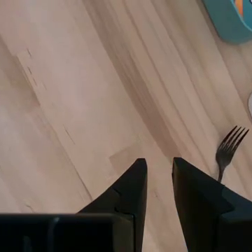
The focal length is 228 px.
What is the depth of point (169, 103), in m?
0.32
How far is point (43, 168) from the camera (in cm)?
30.6
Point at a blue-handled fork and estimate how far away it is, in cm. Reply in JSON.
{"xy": [229, 146], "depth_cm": 33.2}
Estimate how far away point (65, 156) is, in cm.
30.8
